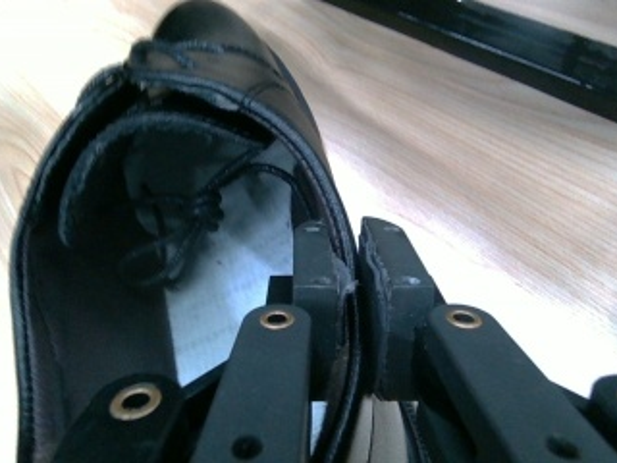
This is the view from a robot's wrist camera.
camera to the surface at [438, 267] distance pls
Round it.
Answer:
18 cm.
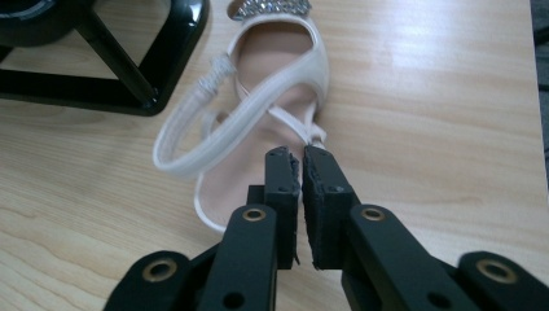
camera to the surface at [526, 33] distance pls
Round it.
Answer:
22 cm.
